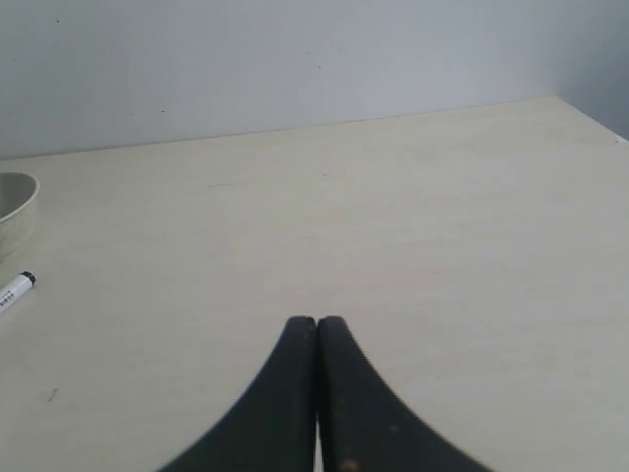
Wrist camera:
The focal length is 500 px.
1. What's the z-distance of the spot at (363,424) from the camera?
75 mm
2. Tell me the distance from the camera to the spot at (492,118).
653 mm
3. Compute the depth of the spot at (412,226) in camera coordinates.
458 mm
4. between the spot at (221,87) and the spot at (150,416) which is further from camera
the spot at (221,87)
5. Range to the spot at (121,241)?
474 mm
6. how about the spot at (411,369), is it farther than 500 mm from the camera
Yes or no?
no
